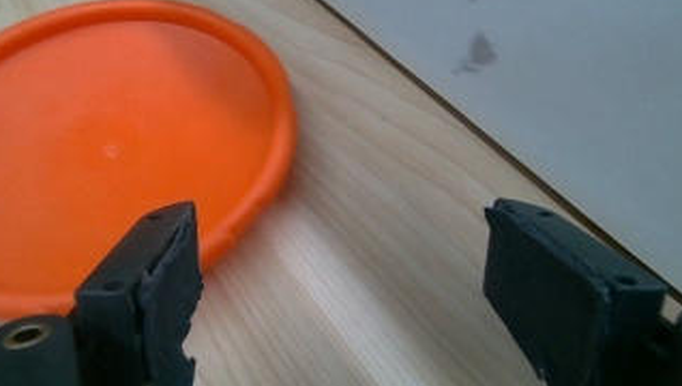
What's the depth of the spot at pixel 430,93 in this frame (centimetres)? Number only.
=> 21.1
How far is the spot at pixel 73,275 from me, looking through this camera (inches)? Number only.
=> 5.9
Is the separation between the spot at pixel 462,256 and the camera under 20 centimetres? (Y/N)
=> Y.
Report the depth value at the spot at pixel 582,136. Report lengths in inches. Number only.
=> 6.2
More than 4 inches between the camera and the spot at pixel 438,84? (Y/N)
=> Y.
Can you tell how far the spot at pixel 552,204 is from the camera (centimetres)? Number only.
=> 18.2
